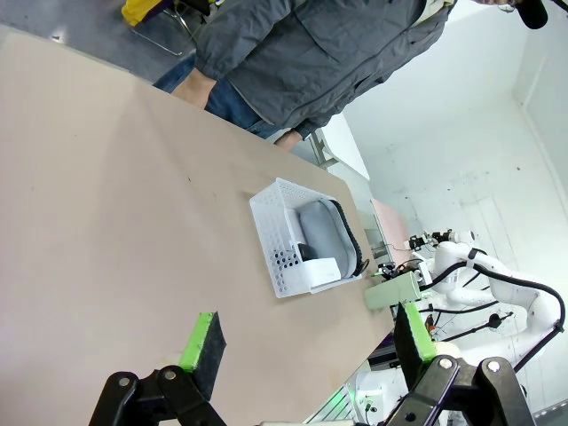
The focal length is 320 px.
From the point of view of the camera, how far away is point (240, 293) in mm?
485

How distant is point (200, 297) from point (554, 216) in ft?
10.922

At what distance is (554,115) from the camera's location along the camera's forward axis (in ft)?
6.674

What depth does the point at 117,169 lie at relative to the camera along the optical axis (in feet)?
1.214

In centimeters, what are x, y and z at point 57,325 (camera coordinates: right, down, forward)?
(-21.3, 10.1, 23.7)

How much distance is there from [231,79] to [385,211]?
76.50 inches

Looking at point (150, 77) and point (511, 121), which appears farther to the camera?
point (511, 121)

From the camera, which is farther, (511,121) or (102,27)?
(511,121)

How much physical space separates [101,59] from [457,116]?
325.0 centimetres

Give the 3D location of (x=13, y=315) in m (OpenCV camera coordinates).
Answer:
(-0.238, 0.086, 0.202)

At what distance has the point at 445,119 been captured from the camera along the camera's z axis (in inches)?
117.81

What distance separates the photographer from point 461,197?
2.902 meters

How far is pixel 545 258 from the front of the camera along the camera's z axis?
7.629ft

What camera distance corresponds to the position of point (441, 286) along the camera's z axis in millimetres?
1027

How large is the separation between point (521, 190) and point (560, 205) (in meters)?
0.461

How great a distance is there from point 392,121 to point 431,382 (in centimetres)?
321.8

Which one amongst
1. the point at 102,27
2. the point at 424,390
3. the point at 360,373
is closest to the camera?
the point at 424,390

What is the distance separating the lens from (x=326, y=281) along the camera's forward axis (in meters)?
0.578

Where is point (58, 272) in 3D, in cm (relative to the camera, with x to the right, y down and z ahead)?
(-22.1, 5.4, 25.9)

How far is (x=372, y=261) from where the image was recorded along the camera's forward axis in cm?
115.2

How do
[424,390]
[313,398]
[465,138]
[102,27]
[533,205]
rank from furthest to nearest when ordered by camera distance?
1. [465,138]
2. [533,205]
3. [102,27]
4. [313,398]
5. [424,390]

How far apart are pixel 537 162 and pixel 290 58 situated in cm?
312.5

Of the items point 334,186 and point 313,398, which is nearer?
point 313,398
